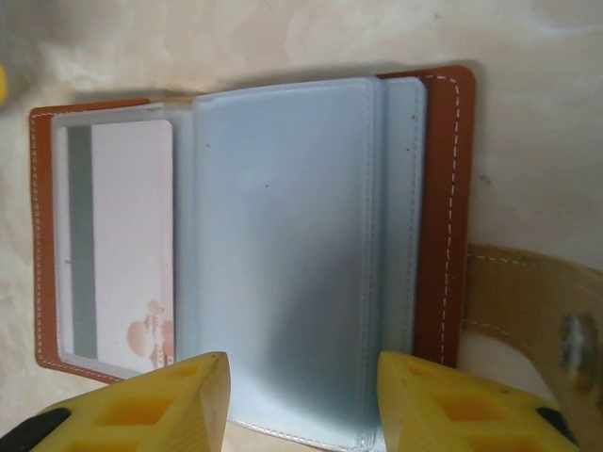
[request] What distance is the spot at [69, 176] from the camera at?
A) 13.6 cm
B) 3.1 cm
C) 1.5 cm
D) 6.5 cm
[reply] A
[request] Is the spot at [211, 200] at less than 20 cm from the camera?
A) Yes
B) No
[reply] A
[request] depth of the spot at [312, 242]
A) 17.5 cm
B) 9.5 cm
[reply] B
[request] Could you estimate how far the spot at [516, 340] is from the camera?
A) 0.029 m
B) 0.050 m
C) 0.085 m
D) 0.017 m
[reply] C
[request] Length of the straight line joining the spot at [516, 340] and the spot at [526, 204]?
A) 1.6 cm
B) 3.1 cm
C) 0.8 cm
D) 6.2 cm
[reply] B
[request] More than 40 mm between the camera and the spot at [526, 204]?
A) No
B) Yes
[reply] B
